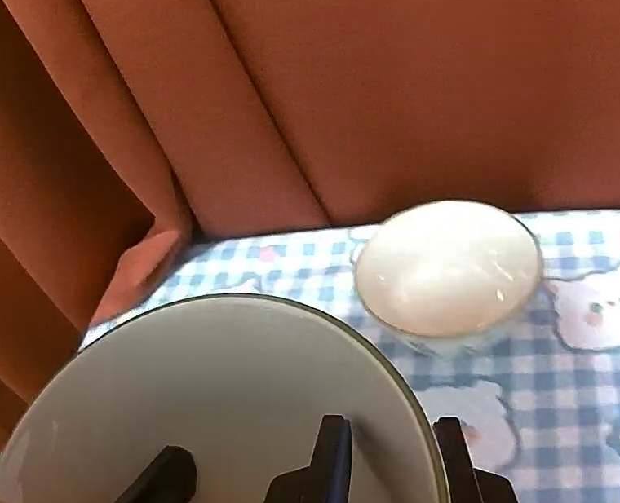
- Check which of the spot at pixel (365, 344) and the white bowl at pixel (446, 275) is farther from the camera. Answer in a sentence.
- Of the spot at pixel (365, 344) and the white bowl at pixel (446, 275), the camera is farther from the white bowl at pixel (446, 275).
